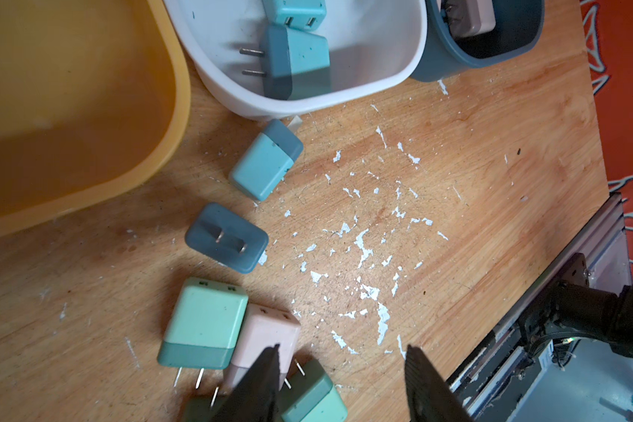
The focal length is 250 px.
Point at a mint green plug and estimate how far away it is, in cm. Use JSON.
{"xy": [204, 327], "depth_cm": 15.5}
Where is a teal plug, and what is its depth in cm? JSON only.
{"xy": [291, 18], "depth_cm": 18.2}
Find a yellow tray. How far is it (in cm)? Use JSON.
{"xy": [84, 83], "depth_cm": 14.4}
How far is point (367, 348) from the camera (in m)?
0.24
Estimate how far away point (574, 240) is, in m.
0.44
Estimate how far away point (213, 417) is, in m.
0.06
